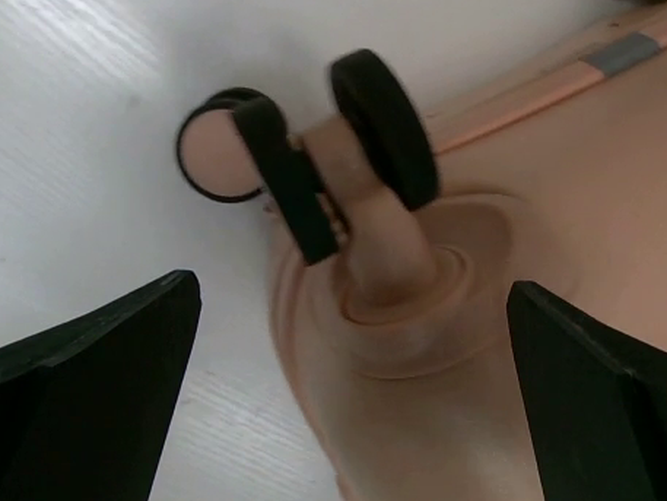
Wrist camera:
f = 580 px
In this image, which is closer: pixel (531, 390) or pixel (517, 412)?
pixel (531, 390)
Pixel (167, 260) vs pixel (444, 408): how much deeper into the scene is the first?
18.9 cm
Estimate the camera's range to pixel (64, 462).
9.4 cm
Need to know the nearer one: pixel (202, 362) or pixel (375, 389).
pixel (375, 389)
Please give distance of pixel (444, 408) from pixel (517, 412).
2.1 cm
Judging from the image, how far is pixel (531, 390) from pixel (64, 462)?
9.1 cm
